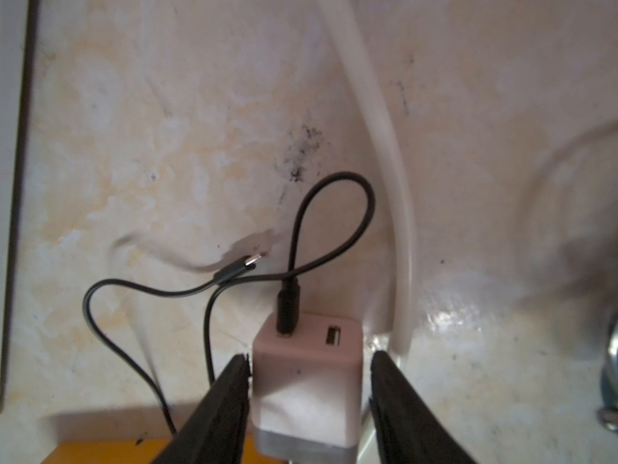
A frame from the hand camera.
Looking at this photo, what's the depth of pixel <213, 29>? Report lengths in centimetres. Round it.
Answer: around 9 centimetres
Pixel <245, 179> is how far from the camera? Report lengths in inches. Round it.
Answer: around 4 inches
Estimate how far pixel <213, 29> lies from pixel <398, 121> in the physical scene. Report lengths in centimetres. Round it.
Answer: around 8 centimetres
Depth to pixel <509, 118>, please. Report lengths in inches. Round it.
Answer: around 3 inches
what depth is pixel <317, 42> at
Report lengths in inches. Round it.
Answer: around 4 inches
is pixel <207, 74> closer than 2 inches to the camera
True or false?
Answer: false
